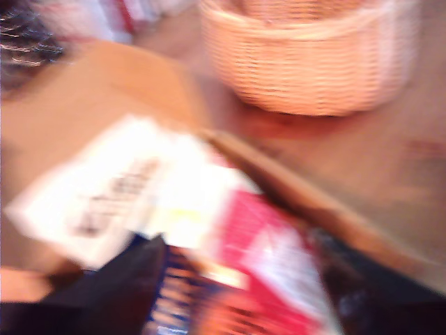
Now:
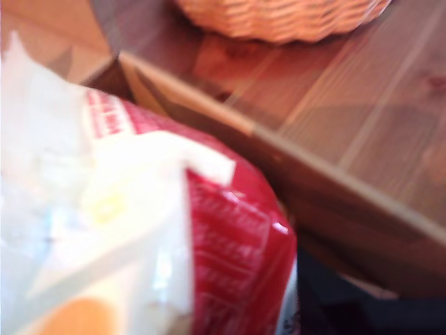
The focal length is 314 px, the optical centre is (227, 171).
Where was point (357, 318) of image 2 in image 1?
on the gripper
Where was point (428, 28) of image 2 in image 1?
out of view
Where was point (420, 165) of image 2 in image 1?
out of view
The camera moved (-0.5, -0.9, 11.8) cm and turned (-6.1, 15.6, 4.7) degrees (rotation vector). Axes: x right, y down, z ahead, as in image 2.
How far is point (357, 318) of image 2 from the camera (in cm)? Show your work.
In image 1: it moves with the camera, so can't triangulate
Estimated depth ~ 5.7 cm
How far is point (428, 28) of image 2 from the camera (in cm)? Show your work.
In image 1: out of view, so can't triangulate
Estimated depth ~ 26.8 cm
